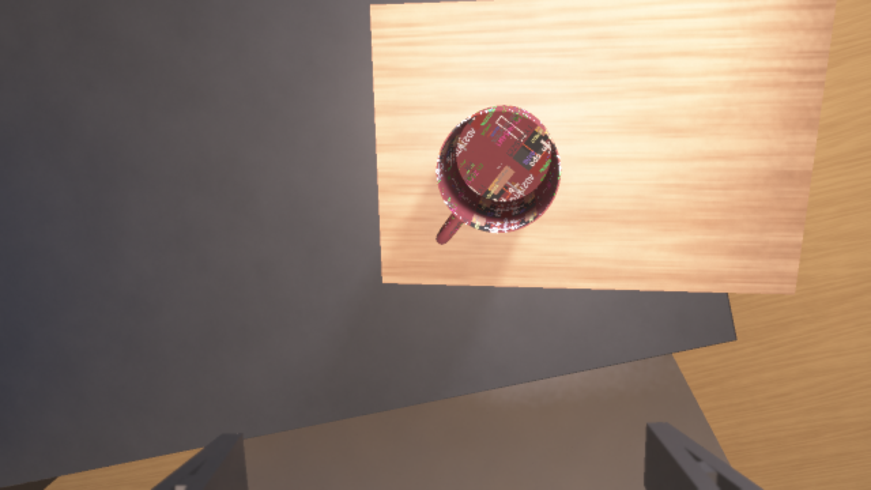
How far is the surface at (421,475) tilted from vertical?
Roughly 0 deg

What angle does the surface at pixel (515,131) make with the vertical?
Roughly 90 deg

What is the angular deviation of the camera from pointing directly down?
Roughly 17 deg

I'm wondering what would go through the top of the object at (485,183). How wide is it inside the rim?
Roughly 89 millimeters

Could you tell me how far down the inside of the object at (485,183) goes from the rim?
Roughly 108 millimeters

